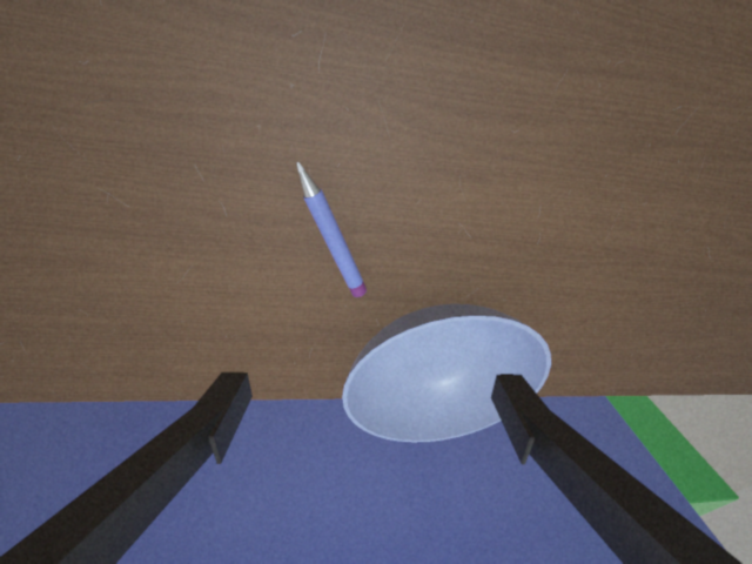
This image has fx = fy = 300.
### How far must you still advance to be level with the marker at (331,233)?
about 86 millimeters

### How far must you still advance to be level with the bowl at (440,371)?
about 132 millimeters

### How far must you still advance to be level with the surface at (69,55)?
about 70 millimeters

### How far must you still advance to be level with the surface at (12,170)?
about 74 millimeters

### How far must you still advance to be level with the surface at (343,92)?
about 83 millimeters

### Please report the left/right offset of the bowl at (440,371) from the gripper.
right 62 millimeters

